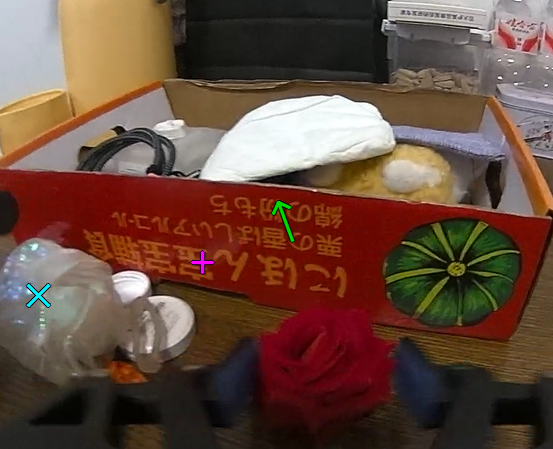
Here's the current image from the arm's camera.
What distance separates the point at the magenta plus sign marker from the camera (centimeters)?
21.0cm
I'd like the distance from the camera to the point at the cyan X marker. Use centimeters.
14.1cm
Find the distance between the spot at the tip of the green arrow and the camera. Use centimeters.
17.6cm
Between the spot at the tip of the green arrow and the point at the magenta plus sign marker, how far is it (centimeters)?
5.8cm
